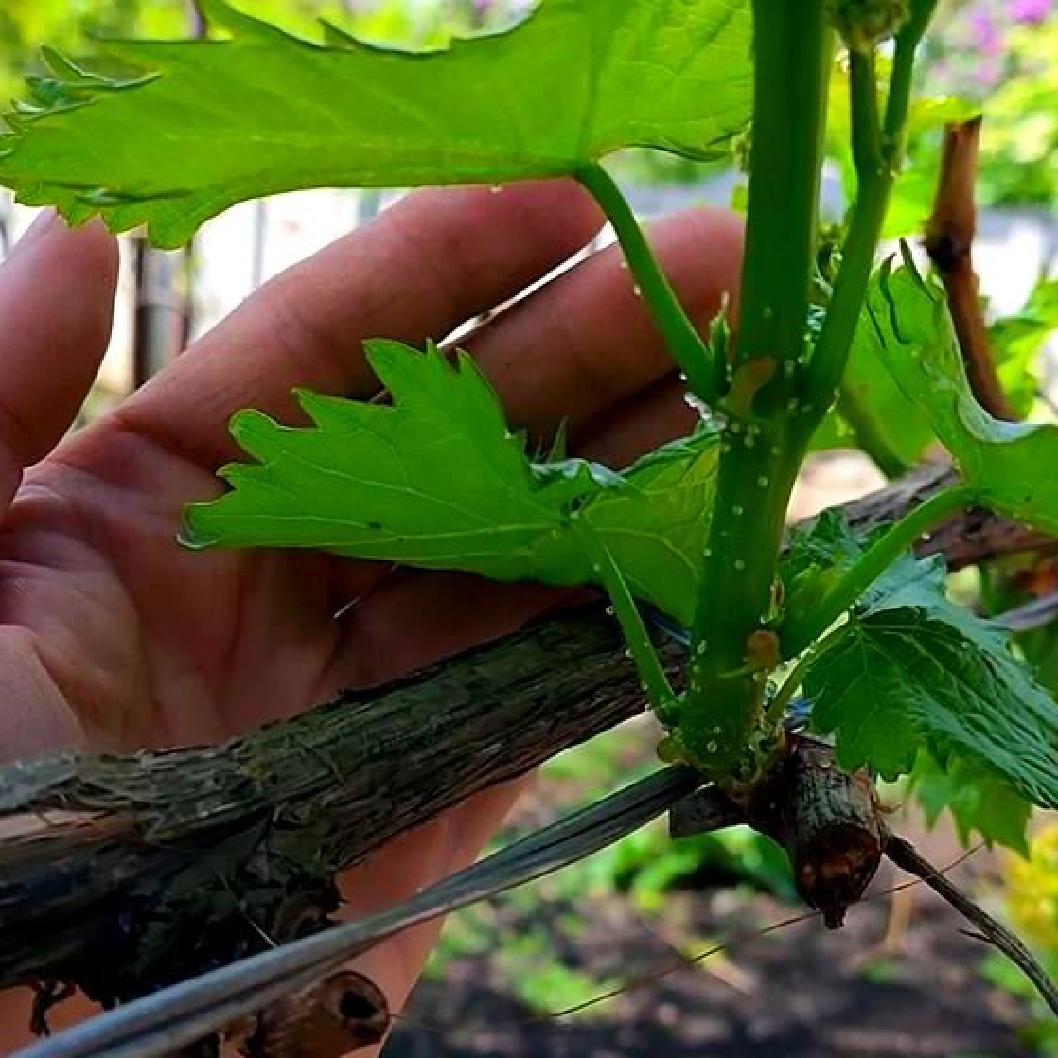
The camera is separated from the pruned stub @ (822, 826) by 31.2 cm.
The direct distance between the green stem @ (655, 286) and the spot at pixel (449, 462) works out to 3.9 cm.
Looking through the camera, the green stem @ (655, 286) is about 30.6 cm away.
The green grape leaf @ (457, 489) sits 32.0 cm from the camera.
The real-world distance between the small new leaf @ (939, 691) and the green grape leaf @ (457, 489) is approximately 7.6 cm.
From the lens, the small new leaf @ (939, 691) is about 31.2 cm away.
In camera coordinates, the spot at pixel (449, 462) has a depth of 31.5 cm.
